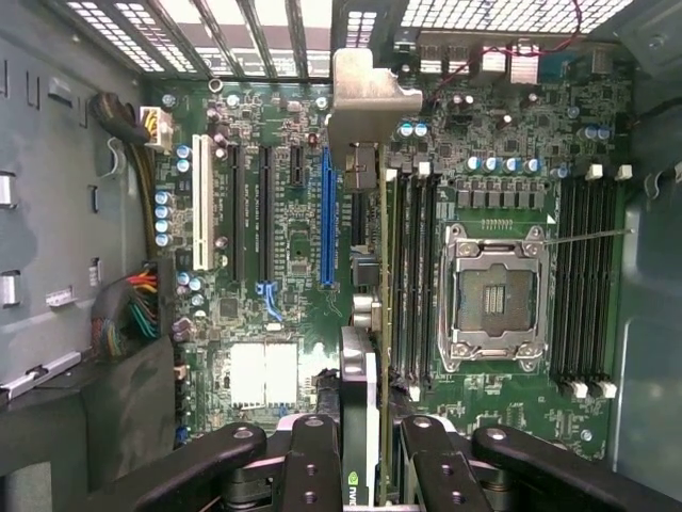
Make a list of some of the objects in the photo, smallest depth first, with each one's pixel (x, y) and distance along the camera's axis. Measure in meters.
colorful wire bundle: [104, 333], 0.214 m
colorful wire bundle: [143, 304], 0.248 m
colorful wire bundle: [150, 120], 0.249 m
white expansion slot: [203, 203], 0.269 m
black memory slot: [236, 159], 0.274 m
black memory slot: [401, 186], 0.276 m
black memory slot: [431, 190], 0.278 m
black memory slot: [265, 204], 0.279 m
black memory slot: [358, 200], 0.280 m
black memory slot: [596, 191], 0.281 m
blue expansion slot: [327, 241], 0.282 m
black memory slot: [611, 190], 0.282 m
black memory slot: [590, 193], 0.283 m
black memory slot: [413, 245], 0.283 m
green motherboard: [258, 325], 0.287 m
silver CPU socket: [492, 302], 0.289 m
black memory slot: [577, 285], 0.290 m
black memory slot: [561, 339], 0.292 m

